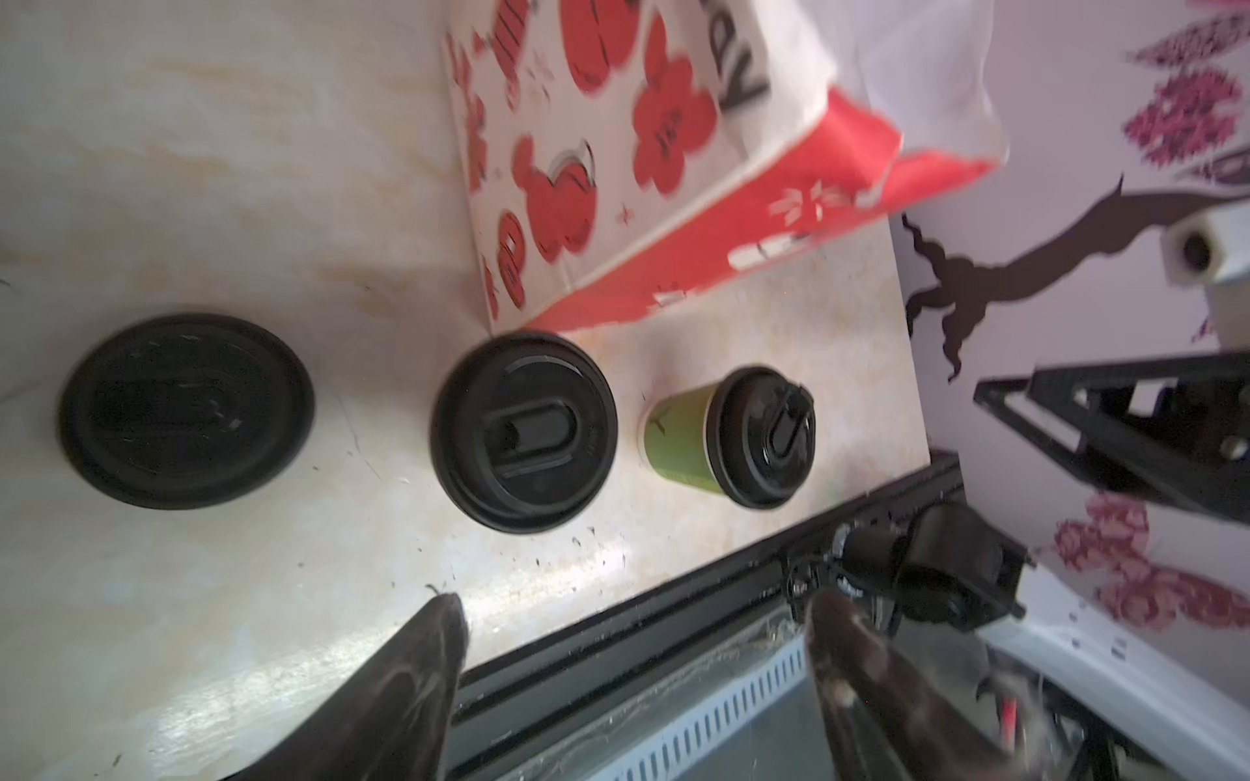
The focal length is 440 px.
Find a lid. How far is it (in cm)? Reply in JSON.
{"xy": [189, 399], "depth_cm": 20.3}
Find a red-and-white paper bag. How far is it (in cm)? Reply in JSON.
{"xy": [683, 139], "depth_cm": 13.6}
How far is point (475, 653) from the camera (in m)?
0.281
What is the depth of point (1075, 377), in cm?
20.1
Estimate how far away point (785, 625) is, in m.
0.422
